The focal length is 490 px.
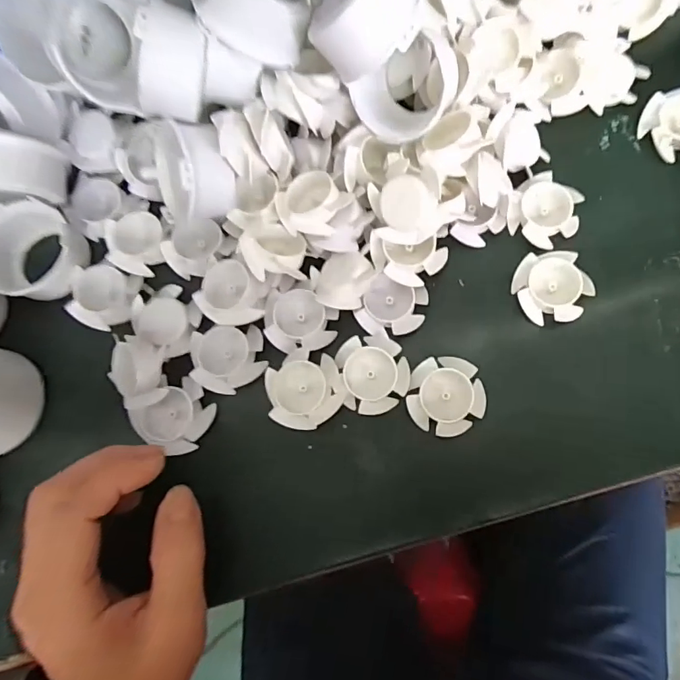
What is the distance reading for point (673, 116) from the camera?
261mm

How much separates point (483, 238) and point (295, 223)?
0.107 meters

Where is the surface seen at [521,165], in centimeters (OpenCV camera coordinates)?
(10.4, -10.0, 26.6)

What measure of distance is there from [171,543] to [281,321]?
11.8 centimetres

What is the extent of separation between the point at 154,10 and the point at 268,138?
72 mm

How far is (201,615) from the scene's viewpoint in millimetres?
231

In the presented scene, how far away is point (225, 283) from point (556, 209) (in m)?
0.191

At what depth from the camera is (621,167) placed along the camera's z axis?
27.3 centimetres

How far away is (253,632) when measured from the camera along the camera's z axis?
0.483 metres

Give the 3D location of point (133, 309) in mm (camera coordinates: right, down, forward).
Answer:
(-112, -17, 281)

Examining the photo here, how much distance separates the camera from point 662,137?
25.7cm

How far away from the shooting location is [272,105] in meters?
0.241

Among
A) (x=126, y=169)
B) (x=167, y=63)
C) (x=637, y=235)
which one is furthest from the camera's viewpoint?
(x=126, y=169)

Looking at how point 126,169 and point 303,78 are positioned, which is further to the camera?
point 126,169

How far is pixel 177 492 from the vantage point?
234 mm

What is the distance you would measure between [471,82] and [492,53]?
1.9 centimetres

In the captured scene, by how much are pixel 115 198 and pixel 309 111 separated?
0.132m

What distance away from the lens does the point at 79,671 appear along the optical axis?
8.36 inches

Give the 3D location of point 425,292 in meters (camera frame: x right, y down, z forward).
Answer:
(0.048, -0.027, 0.266)

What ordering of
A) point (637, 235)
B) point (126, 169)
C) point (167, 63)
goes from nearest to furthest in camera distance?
point (167, 63) → point (637, 235) → point (126, 169)

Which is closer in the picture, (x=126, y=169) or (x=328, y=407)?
(x=328, y=407)

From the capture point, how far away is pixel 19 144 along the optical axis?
26.6 centimetres
